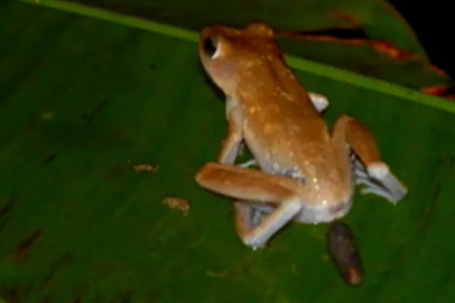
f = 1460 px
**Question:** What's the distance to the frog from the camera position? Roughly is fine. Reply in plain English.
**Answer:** By my estimate, the frog is 24 cm from the camera.

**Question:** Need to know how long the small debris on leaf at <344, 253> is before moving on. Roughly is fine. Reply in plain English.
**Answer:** The longest visible dimension of the small debris on leaf at <344, 253> is 1 cm.

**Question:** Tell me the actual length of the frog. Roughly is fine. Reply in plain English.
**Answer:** The object referred to as the frog is roughly 4 cm long.

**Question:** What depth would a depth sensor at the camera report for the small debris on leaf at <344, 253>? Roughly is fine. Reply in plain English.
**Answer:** From the lens, the small debris on leaf at <344, 253> is about 23 cm away.

